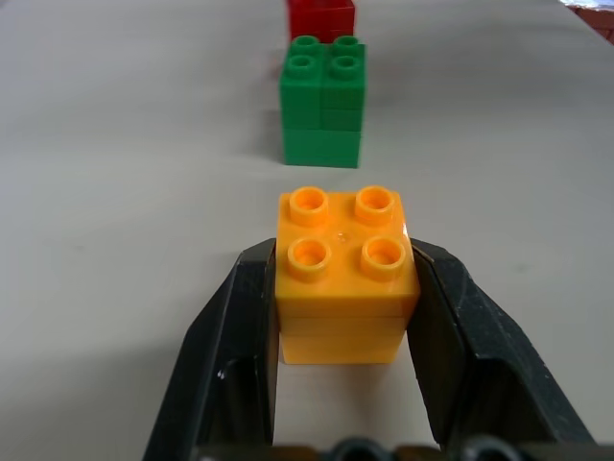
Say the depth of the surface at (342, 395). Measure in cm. 8.7 cm
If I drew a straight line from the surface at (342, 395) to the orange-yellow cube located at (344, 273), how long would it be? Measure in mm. 29 mm
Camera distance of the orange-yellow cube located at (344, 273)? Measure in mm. 81 mm
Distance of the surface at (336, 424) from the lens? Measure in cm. 8.4 cm
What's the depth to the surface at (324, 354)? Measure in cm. 9.1 cm
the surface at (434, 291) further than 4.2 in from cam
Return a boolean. false
